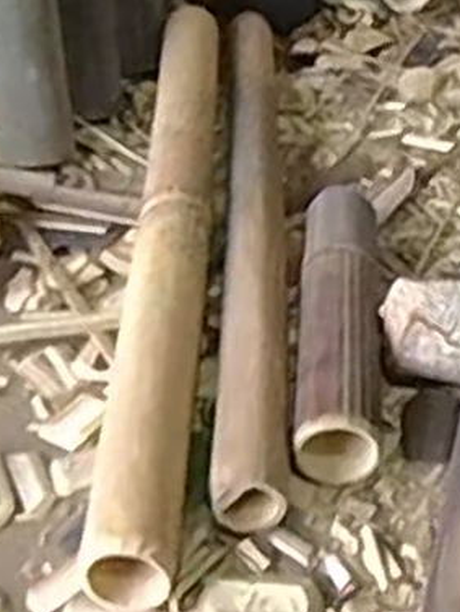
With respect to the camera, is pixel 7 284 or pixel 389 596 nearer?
pixel 389 596

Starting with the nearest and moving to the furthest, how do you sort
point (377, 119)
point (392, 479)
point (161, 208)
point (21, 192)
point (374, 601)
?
point (374, 601)
point (392, 479)
point (161, 208)
point (21, 192)
point (377, 119)

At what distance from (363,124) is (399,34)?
174 mm

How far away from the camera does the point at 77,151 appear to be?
39.78 inches

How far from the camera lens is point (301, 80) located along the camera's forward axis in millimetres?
1080

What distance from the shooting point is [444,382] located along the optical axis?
73.9 cm

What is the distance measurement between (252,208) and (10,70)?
10.90 inches

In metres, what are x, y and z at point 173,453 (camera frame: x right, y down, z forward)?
(-0.034, 0.088, 0.680)

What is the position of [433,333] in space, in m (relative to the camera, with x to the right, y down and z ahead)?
(0.135, 0.018, 0.729)

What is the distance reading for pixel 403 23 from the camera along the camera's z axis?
45.87 inches

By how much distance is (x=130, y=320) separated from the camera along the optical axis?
745mm

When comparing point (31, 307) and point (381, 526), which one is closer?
point (381, 526)

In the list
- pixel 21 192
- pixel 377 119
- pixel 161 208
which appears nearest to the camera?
pixel 161 208

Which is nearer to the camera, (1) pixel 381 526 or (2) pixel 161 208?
(1) pixel 381 526

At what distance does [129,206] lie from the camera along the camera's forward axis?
92.3 cm

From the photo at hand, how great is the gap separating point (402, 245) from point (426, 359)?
180 mm

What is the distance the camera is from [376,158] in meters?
0.991

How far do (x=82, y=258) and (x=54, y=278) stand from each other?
0.034m

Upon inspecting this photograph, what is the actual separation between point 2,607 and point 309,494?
19.2cm

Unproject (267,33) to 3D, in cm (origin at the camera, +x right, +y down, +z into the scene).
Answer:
(3.8, -28.2, 112.0)

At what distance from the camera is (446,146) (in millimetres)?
999

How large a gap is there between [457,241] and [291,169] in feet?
0.597

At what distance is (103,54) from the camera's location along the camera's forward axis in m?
1.043
